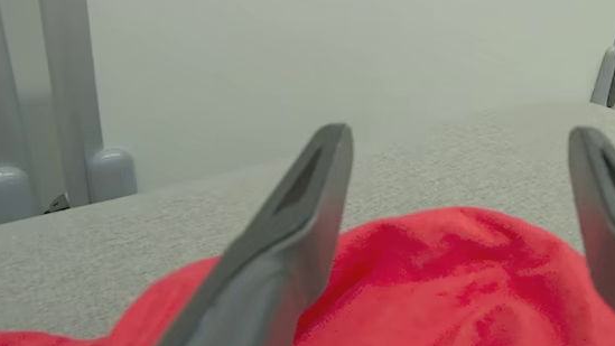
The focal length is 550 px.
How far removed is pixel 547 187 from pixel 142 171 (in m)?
0.45

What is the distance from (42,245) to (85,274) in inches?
1.50

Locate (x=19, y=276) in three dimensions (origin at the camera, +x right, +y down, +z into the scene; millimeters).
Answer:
(-131, 47, 296)

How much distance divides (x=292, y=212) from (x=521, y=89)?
0.87 m

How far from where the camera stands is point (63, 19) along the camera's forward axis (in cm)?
54.6

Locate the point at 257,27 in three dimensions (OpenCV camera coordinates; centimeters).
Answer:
(-5.4, -16.2, 61.9)

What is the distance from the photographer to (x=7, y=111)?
57.0cm

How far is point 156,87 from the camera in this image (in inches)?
24.08

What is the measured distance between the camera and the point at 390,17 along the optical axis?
68.1 cm

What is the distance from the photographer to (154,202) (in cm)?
35.4

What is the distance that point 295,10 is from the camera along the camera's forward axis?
625 mm

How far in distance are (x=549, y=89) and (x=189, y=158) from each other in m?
0.61

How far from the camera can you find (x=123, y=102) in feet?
2.00

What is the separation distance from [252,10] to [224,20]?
0.103 ft

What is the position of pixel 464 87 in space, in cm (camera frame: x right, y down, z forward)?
(23.8, -13.1, 80.7)

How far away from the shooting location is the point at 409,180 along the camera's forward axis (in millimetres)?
377

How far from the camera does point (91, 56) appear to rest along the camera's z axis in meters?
0.57
